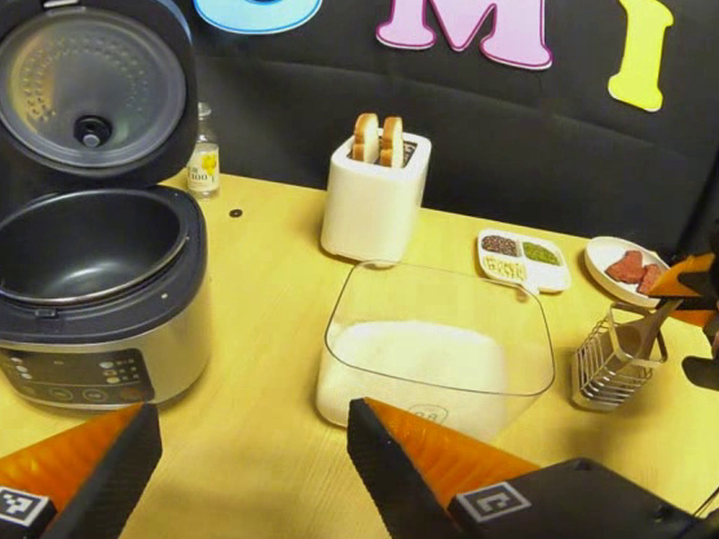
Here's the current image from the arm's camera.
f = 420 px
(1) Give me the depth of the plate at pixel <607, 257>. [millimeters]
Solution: 672
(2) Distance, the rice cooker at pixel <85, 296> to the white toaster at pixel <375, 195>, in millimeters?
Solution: 381
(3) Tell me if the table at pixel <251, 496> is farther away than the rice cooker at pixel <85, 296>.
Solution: yes
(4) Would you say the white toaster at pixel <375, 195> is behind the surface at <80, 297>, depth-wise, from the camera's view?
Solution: yes
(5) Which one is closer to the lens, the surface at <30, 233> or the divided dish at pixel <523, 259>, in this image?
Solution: surface at <30, 233>
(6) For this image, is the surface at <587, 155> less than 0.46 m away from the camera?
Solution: no
